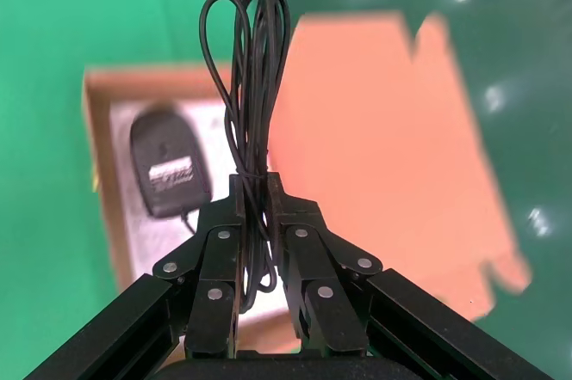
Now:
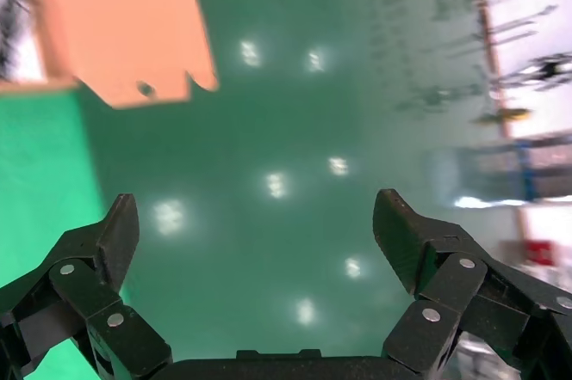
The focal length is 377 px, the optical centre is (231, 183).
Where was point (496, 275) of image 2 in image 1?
on the gripper
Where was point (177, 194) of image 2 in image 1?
out of view
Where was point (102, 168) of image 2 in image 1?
out of view
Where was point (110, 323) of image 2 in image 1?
on the gripper
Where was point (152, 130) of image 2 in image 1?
hidden
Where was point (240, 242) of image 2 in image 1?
out of view
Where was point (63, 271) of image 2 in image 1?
on the gripper
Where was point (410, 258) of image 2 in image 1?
on the gripper
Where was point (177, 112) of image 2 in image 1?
hidden
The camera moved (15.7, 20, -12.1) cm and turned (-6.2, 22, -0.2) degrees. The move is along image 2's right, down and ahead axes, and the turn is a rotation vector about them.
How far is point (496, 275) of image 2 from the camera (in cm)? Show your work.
Same point in image 1: it moves with the camera, so can't triangulate
Depth by eye ~ 9.8 cm
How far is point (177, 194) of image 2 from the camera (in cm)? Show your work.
Same point in image 1: out of view, so can't triangulate
Depth by eye ~ 61.2 cm
